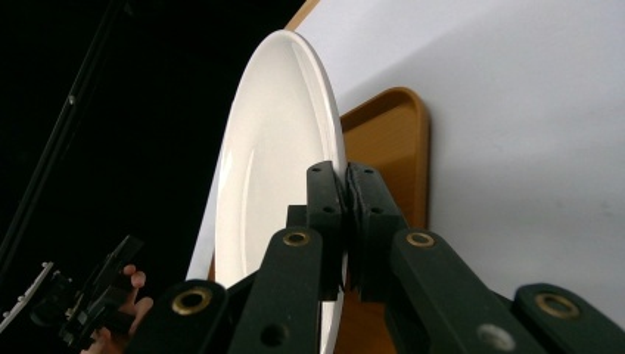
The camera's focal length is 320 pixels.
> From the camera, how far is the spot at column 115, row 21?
45.4 inches, roughly.
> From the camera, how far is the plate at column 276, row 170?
8.3 inches, roughly.
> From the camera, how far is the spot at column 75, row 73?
43.7 inches, roughly.
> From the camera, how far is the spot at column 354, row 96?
11.2 inches, roughly.
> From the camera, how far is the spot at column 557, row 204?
4.7 inches, roughly.
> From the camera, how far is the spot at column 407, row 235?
2.8 inches, roughly.
